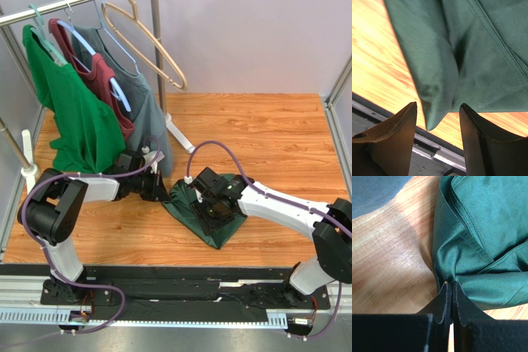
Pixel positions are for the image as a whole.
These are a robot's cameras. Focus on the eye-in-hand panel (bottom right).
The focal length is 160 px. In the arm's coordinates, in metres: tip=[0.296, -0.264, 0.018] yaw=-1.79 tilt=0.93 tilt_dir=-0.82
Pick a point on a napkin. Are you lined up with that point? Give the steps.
Napkin: pixel (500, 231)
Where the gripper would land, going straight down: (445, 282)
Offset right in the image ≈ 0.080 m
Offset up in the image ≈ 0.055 m
Image right, in the arm's axes = (cos(yaw), sin(yaw)) = (cos(-1.79), sin(-1.79)) = (-0.217, -0.976)
Image up, in the arm's axes = (-sin(yaw), cos(yaw)) = (0.976, -0.217)
Move = offset right · image right + offset up · image up = 0.080 · (-0.217, -0.976) + 0.055 · (0.976, -0.217) = (0.036, -0.090) m
Goal = tip + move = (0.296, -0.264) + (0.036, -0.090) = (0.332, -0.354) m
Distance to move = √(0.036² + (-0.090)²) = 0.097 m
Lined up (within 0.02 m)? 0.097 ≥ 0.02, so no
